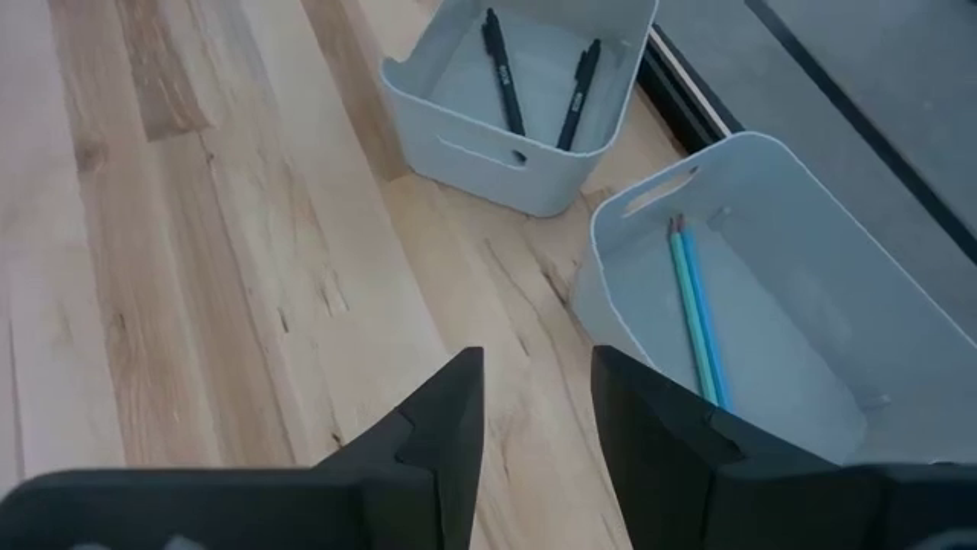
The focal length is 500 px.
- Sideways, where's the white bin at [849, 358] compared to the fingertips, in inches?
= 8.3 right
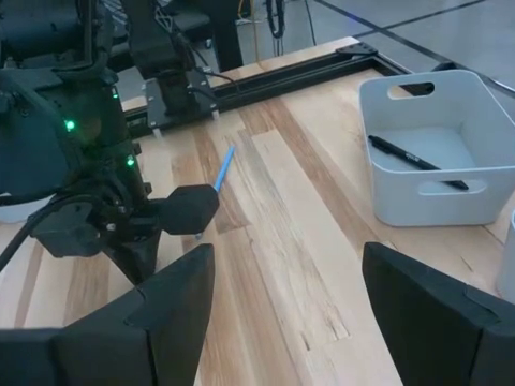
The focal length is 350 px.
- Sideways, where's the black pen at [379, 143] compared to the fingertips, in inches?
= 6.0 right
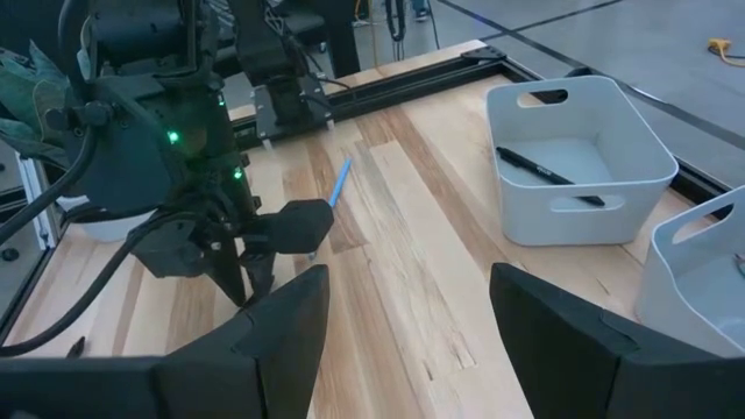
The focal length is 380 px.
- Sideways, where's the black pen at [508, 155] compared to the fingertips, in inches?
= 6.0 right
